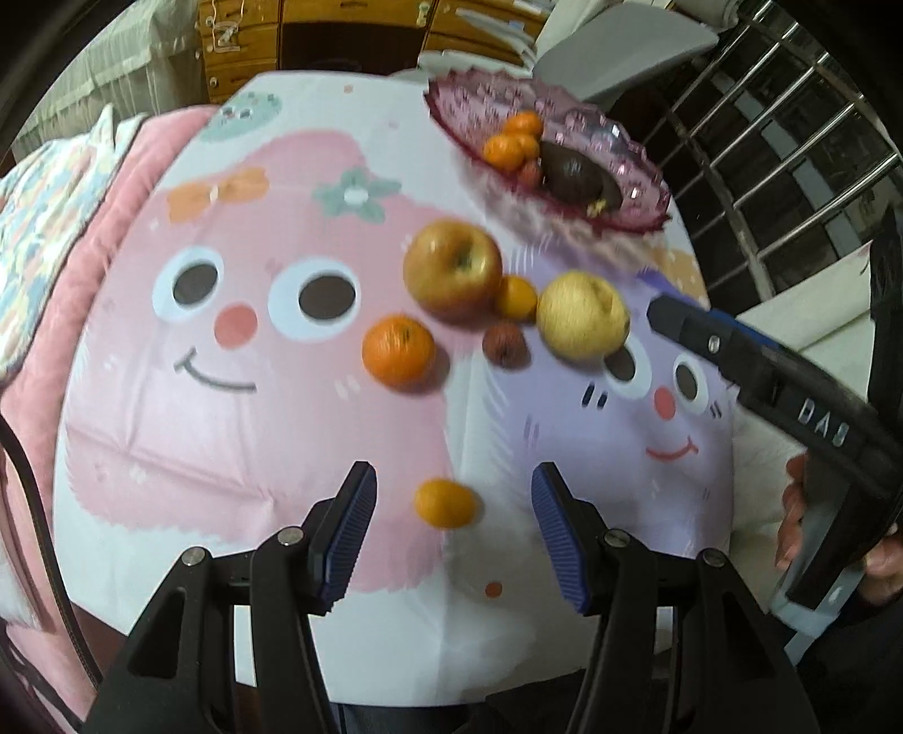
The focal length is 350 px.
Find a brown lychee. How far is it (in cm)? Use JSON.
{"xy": [504, 344], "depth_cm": 22.5}
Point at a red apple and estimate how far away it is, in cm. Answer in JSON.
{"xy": [451, 271], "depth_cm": 20.2}
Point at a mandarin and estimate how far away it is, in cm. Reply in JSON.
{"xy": [398, 350], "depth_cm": 19.4}
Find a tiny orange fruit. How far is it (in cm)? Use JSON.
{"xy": [517, 297], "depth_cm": 23.7}
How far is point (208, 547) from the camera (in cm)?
16.3
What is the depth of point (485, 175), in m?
0.30
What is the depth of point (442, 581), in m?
0.20
